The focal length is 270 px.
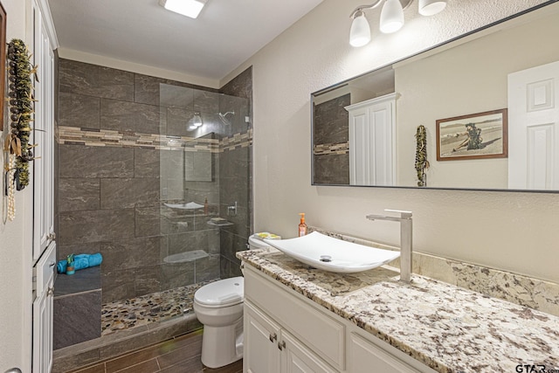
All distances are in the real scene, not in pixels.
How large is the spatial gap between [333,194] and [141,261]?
7.61 ft

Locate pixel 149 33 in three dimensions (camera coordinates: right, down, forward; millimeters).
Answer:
(-1078, -1270, 2270)

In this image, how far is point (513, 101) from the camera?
1.01m

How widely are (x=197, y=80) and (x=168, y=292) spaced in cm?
240

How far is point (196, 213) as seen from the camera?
8.98ft

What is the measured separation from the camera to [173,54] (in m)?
2.66

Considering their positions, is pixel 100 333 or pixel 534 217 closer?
pixel 534 217

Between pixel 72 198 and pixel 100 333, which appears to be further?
pixel 72 198

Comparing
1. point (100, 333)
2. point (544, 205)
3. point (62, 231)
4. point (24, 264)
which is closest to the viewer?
point (544, 205)

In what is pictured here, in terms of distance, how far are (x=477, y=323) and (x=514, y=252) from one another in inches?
15.0

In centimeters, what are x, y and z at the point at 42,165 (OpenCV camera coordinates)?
(-138, -12, 159)

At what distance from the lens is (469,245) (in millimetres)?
1160

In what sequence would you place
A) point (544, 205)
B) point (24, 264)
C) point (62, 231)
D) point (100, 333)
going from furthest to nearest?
1. point (62, 231)
2. point (100, 333)
3. point (24, 264)
4. point (544, 205)

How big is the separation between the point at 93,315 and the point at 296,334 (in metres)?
1.81

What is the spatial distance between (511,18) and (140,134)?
10.1ft

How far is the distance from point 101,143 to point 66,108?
420mm

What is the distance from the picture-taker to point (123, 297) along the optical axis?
288 centimetres

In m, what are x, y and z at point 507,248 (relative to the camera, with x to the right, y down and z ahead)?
(0.88, 0.24, 1.05)

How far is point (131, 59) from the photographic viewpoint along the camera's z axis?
282 cm

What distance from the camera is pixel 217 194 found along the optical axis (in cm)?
282

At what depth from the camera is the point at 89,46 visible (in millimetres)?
2543

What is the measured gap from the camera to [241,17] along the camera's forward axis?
80.1 inches

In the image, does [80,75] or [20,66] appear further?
[80,75]
